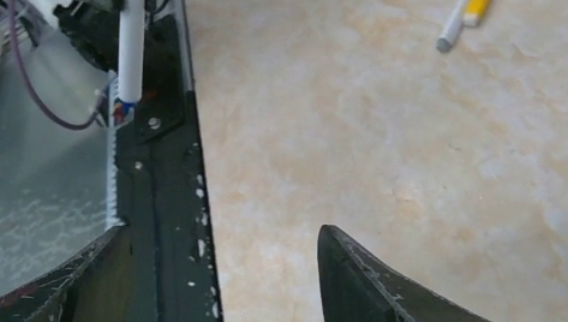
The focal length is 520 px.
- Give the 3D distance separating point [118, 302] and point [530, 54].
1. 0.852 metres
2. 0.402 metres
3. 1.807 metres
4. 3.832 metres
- 2
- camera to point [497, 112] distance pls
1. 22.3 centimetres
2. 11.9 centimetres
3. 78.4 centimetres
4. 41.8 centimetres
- 4
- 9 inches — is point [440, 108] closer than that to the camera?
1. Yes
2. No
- 2
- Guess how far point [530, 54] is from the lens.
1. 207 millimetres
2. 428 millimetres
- 2
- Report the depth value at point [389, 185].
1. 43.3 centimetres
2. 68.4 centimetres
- 1
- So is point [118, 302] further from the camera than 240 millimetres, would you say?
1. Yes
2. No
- 2
